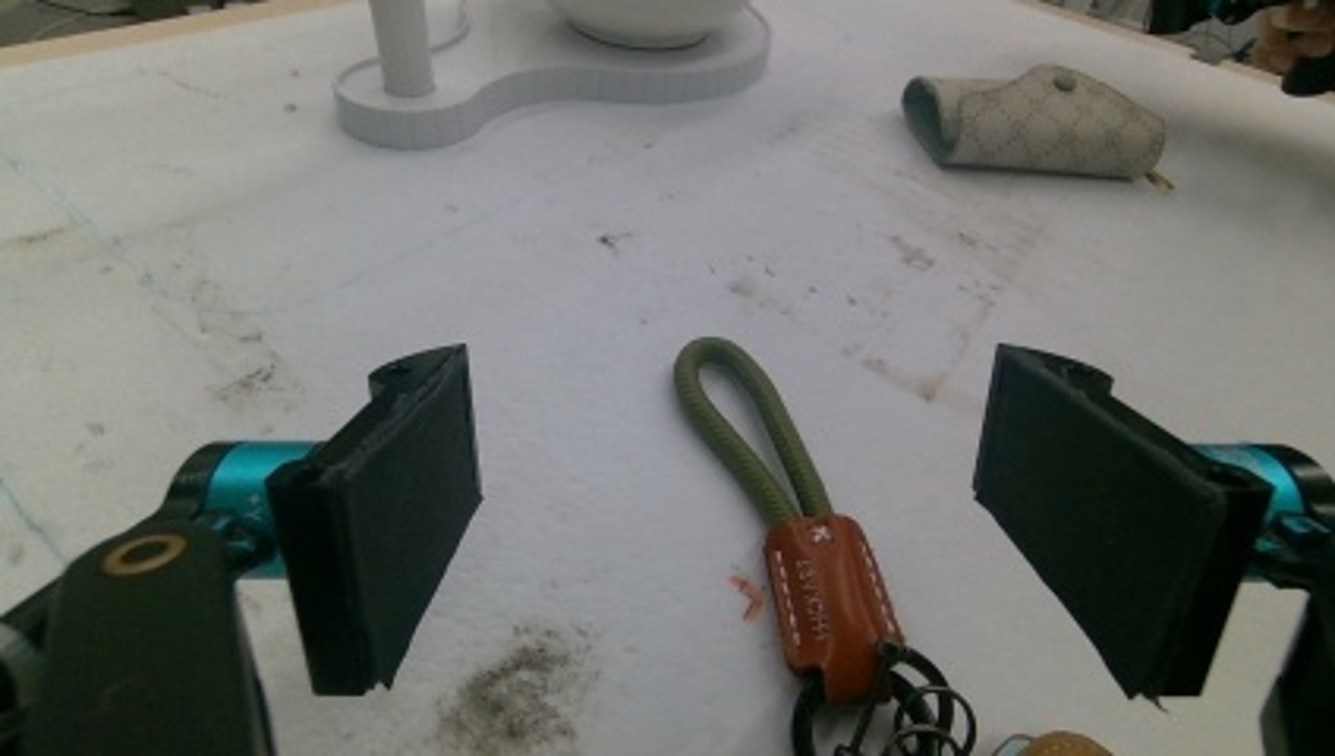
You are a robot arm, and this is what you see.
The beige patterned key pouch sits 12.2 in from the camera.
In the real world, the longest dimension of the beige patterned key pouch is about 4.7 in.
